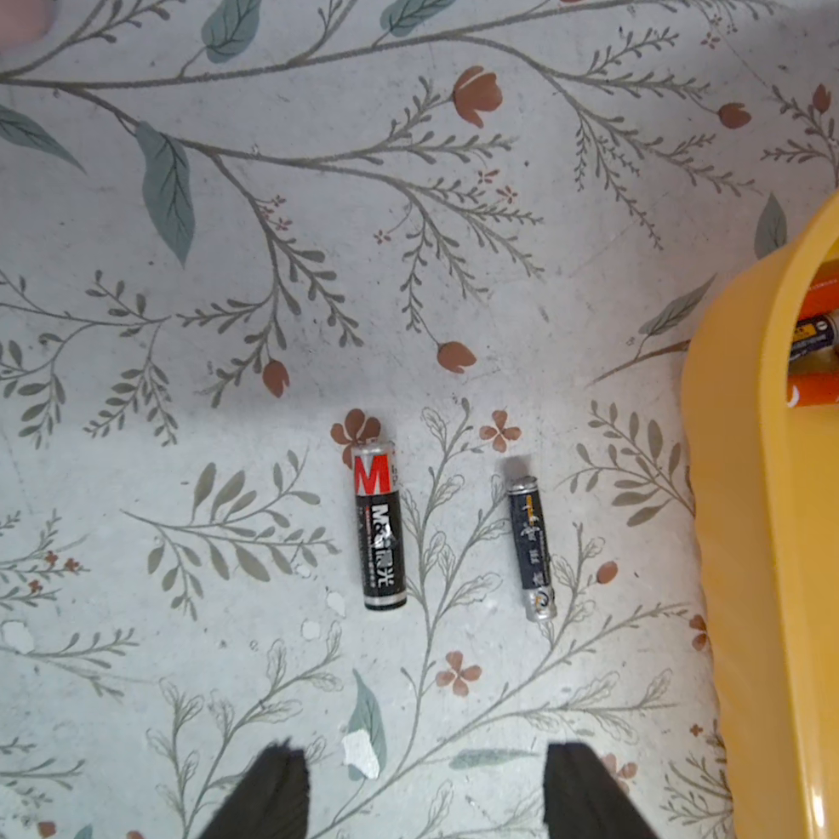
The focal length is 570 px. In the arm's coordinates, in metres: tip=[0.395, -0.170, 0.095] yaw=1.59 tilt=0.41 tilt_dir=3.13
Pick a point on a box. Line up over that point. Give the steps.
Box: at (779, 475)
Spot straight below the gripper: (439, 596)
Offset right in the image ≈ 0.069 m
Offset up in the image ≈ 0.044 m
Image right, in the arm's axes = (cos(yaw), sin(yaw)) = (cos(1.59), sin(1.59)) = (-0.019, 1.000)
Image up, in the arm's axes = (-sin(yaw), cos(yaw)) = (-1.000, -0.019)
Move = offset right × image right + offset up × image up = 0.069 × (-0.019, 1.000) + 0.044 × (-1.000, -0.019) = (-0.045, 0.068) m
Target = tip + move = (0.395, -0.170) + (-0.045, 0.068) = (0.350, -0.102) m
Length of the move = √((-0.045)² + 0.068²) = 0.082 m
Lined up already (within 0.02 m)? 0.082 ≥ 0.02, so no
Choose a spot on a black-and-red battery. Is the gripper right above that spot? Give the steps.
Black-and-red battery: at (379, 529)
Spot straight below the gripper: (439, 596)
Offset right in the image ≈ -0.019 m
Offset up in the image ≈ 0.023 m
Image right, in the arm's axes = (cos(yaw), sin(yaw)) = (cos(1.59), sin(1.59)) = (-0.019, 1.000)
Image up, in the arm's axes = (-sin(yaw), cos(yaw)) = (-1.000, -0.019)
Move = offset right × image right + offset up × image up = -0.019 × (-0.019, 1.000) + 0.023 × (-1.000, -0.019) = (-0.023, -0.019) m
Target = tip + move = (0.395, -0.170) + (-0.023, -0.019) = (0.372, -0.189) m
Length of the move = √((-0.023)² + (-0.019)²) = 0.030 m
Lined up (within 0.02 m)? 0.030 ≥ 0.02, so no
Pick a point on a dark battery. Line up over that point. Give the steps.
Dark battery: at (529, 547)
Spot straight below the gripper: (439, 596)
Offset right in the image ≈ 0.028 m
Offset up in the image ≈ 0.016 m
Image right, in the arm's axes = (cos(yaw), sin(yaw)) = (cos(1.59), sin(1.59)) = (-0.019, 1.000)
Image up, in the arm's axes = (-sin(yaw), cos(yaw)) = (-1.000, -0.019)
Move = offset right × image right + offset up × image up = 0.028 × (-0.019, 1.000) + 0.016 × (-1.000, -0.019) = (-0.017, 0.028) m
Target = tip + move = (0.395, -0.170) + (-0.017, 0.028) = (0.378, -0.142) m
Length of the move = √((-0.017)² + 0.028²) = 0.033 m
Lined up already (within 0.02 m)? 0.033 ≥ 0.02, so no
